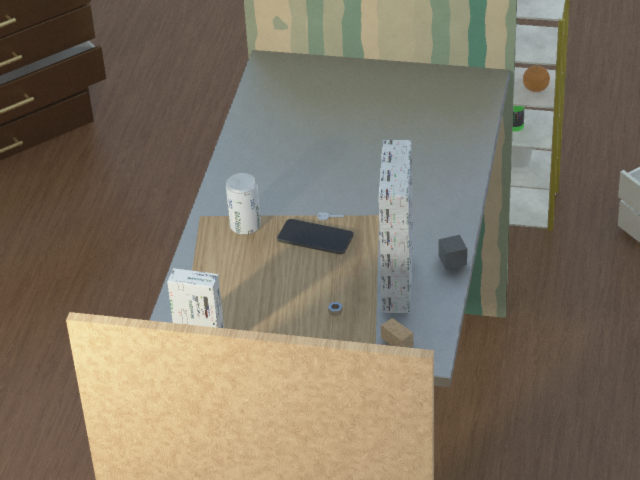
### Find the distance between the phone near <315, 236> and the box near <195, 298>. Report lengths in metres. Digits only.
0.41

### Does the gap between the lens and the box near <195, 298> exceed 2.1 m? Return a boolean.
True

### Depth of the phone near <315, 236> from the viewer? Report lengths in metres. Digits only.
3.79

